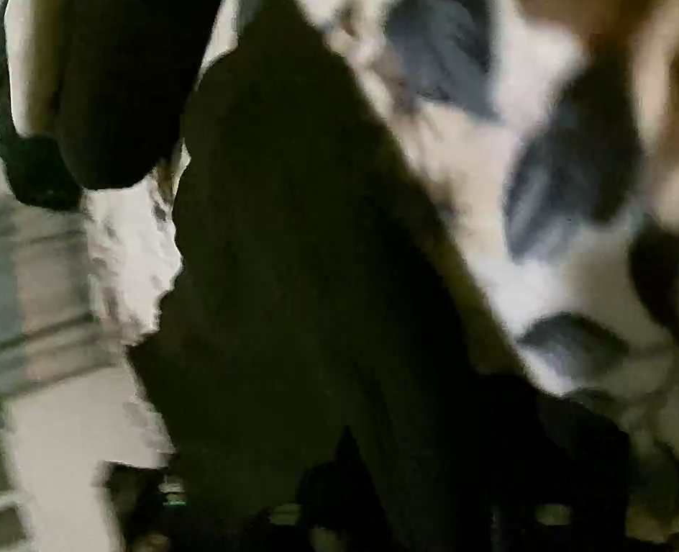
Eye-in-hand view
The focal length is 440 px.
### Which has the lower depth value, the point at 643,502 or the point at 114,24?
The point at 643,502.

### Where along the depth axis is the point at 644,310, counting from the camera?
Roughly 8 centimeters.

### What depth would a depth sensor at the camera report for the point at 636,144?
Roughly 7 centimeters.

